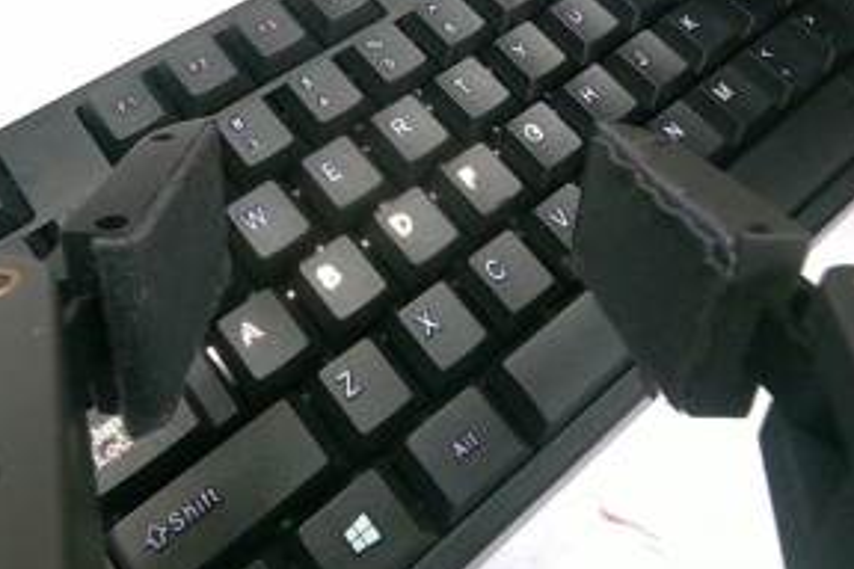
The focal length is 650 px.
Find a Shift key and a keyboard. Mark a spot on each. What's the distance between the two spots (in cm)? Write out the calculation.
Shift key: pixel (226, 502), depth ≈ 11.0 cm
Keyboard: pixel (413, 380), depth ≈ 12.4 cm
Offset across the image ≈ 3.7 cm
Depth offset = 12.4 − 11.0 = 1.4 cm
Total distance = √(offset across the image² + depth offset²) = √(3.7² + 1.4²) = 4.0 cm
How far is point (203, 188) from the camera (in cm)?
9.7
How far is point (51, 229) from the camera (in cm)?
13.0
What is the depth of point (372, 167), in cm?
13.8
